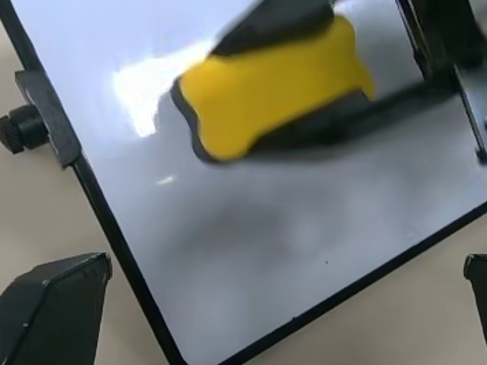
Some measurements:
How wide is the small black knob at pixel column 22, row 131 from the gripper's point of view? Measure in meters. Return JSON. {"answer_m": 0.014}
If I'm looking through this camera, how far away is the small black knob at pixel column 22, row 131? Measure in meters. Return JSON. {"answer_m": 0.161}
